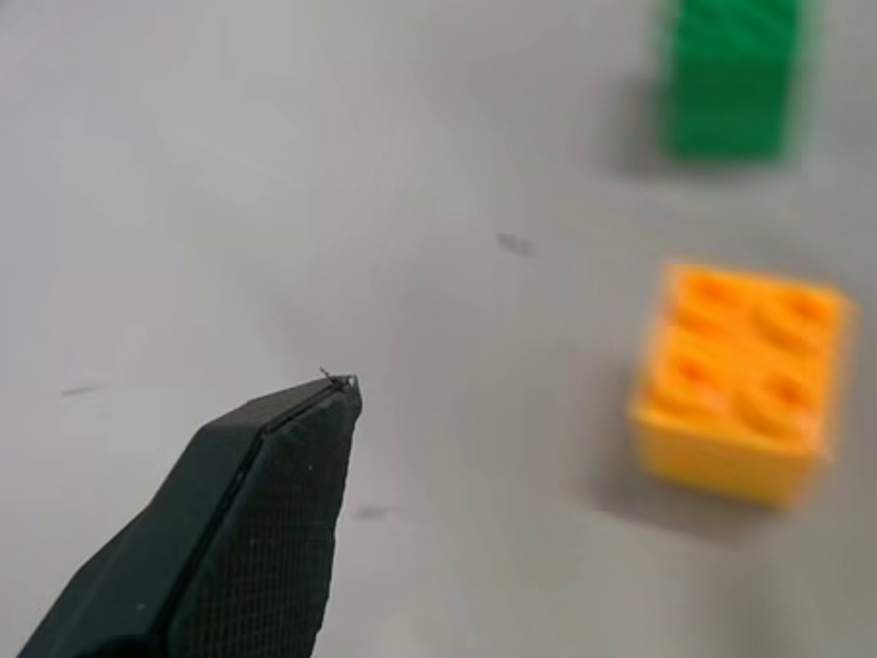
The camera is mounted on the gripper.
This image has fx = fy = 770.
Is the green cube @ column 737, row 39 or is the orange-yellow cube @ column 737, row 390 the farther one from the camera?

the green cube

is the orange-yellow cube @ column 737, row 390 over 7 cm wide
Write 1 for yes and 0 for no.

0

